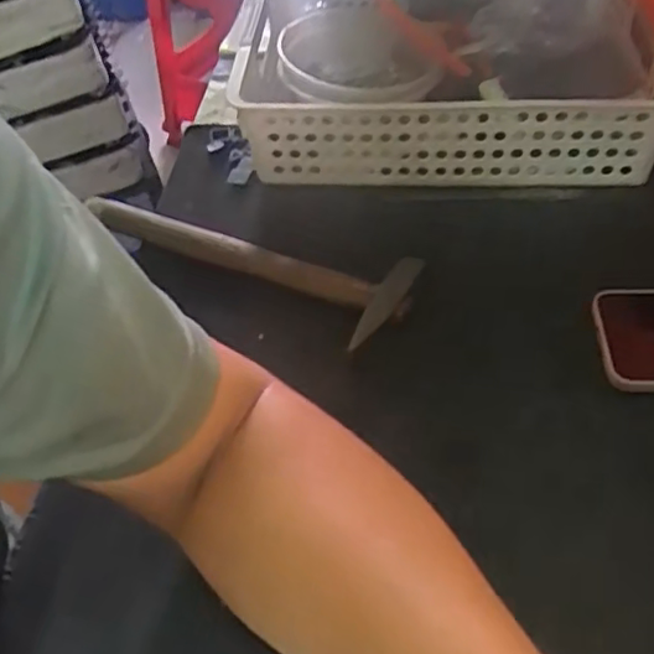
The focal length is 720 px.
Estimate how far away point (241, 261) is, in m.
0.521
